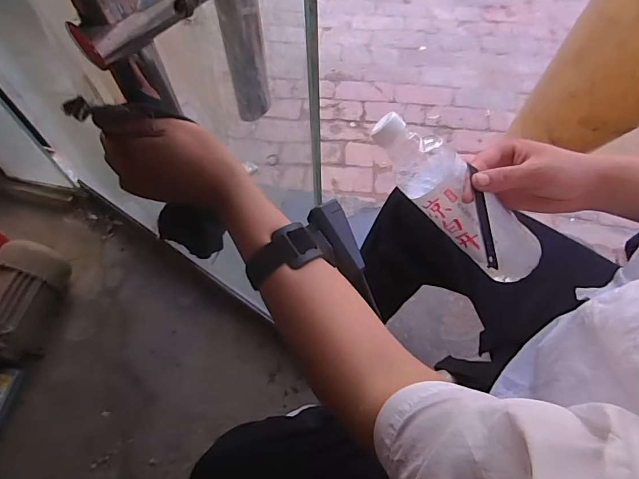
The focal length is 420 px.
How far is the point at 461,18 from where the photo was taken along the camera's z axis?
2.074 meters

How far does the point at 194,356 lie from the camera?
1077 mm

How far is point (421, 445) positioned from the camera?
0.739 feet

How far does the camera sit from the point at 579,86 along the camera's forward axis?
2.352 feet

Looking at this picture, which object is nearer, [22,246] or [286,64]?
[22,246]

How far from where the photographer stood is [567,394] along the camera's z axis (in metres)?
0.298

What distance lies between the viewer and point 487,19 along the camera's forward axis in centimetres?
205.8

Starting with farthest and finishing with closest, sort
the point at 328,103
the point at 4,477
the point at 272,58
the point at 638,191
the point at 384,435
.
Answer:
the point at 272,58, the point at 328,103, the point at 4,477, the point at 638,191, the point at 384,435

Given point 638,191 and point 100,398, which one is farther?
point 100,398

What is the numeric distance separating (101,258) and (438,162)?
1.074 metres

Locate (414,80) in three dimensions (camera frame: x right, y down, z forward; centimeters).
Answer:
(41.1, -69.1, 183.1)

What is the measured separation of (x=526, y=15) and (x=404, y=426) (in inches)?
94.37

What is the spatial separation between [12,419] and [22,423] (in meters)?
0.026

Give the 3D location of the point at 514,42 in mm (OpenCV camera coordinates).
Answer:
(904, -916, 1969)

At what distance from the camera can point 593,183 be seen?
1.265ft

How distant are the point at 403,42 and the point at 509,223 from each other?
1.790 m

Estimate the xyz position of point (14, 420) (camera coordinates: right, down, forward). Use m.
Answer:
(-0.719, 0.427, 0.984)

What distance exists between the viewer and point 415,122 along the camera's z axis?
5.514 ft

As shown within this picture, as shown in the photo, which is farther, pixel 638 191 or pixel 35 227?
pixel 35 227

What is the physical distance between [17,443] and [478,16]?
243.4 centimetres

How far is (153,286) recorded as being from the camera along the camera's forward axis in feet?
3.836

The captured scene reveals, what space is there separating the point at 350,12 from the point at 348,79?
50.9cm

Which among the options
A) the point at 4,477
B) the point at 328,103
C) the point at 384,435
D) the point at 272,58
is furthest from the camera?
the point at 272,58
